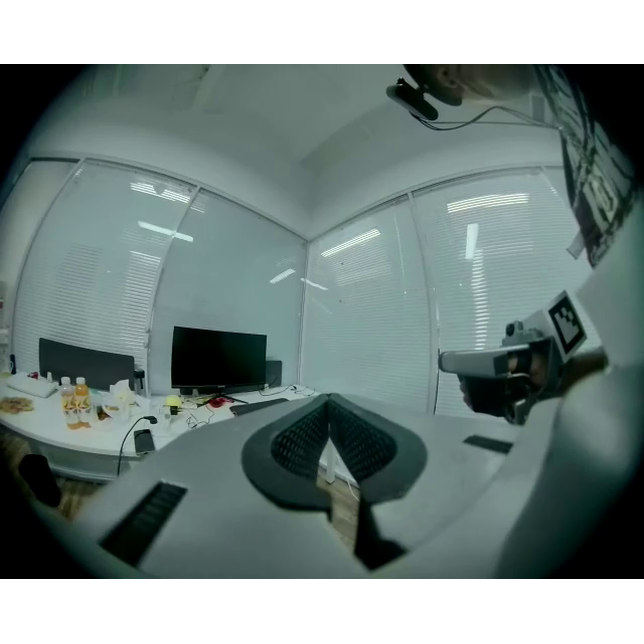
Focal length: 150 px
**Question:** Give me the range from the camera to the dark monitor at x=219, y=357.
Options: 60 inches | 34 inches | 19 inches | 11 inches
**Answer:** 34 inches

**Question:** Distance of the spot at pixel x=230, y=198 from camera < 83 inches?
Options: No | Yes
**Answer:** Yes

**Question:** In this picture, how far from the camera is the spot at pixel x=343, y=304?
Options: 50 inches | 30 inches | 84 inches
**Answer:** 50 inches

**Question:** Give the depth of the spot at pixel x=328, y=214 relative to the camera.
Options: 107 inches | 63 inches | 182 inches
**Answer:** 63 inches

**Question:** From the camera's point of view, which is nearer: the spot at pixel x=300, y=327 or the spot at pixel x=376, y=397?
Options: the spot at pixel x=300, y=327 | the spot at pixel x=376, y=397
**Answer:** the spot at pixel x=376, y=397

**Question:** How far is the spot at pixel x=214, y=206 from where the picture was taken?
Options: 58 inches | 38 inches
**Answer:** 38 inches

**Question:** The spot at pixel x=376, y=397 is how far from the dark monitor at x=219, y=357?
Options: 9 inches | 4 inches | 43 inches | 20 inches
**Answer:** 43 inches

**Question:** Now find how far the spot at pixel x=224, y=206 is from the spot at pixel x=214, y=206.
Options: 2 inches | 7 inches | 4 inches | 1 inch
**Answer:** 4 inches

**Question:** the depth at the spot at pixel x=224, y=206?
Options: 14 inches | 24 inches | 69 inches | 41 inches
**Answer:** 41 inches

